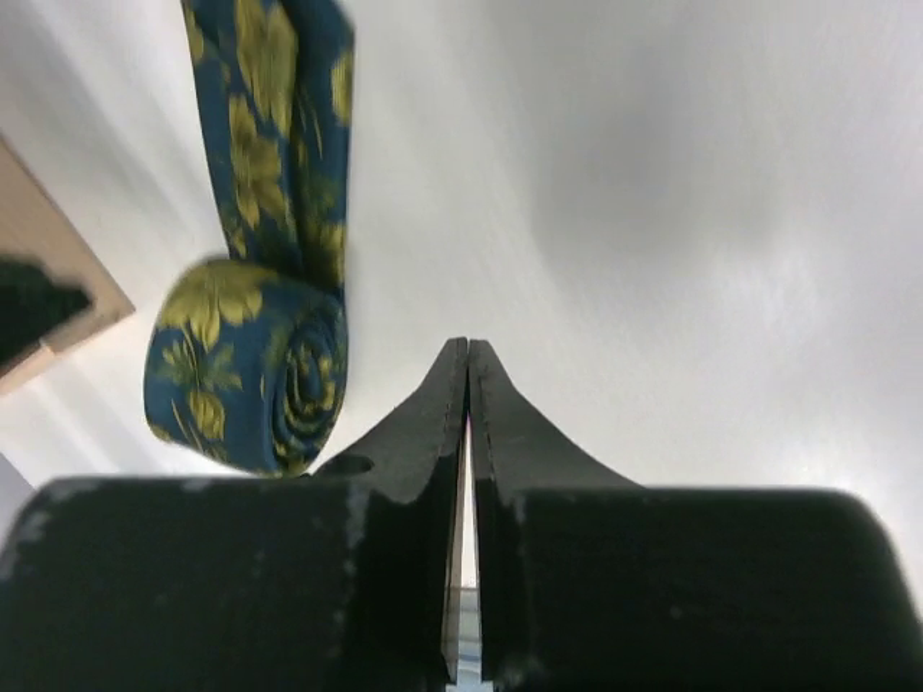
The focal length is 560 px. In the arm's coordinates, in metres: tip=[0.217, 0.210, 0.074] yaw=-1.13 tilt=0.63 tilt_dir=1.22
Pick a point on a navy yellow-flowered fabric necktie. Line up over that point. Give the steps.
Navy yellow-flowered fabric necktie: at (245, 371)
Spot straight below the gripper: (541, 338)
Offset right in the picture ≈ -0.085 m
Offset up in the picture ≈ -0.004 m
Picture right, in the arm's axes = (cos(yaw), sin(yaw)) = (cos(-1.13), sin(-1.13)) = (0.427, -0.904)
Picture up, in the arm's axes = (-sin(yaw), cos(yaw)) = (0.904, 0.427)
Move = offset right * picture right + offset up * picture up = -0.085 * (0.427, -0.904) + (-0.004) * (0.904, 0.427) = (-0.040, 0.075) m
Target = tip + move = (0.217, 0.210) + (-0.040, 0.075) = (0.177, 0.285) m
Length of the move = sqrt((-0.040)^2 + 0.075^2) = 0.085 m
Already lined up (within 0.02 m)? 0.085 >= 0.02, so no
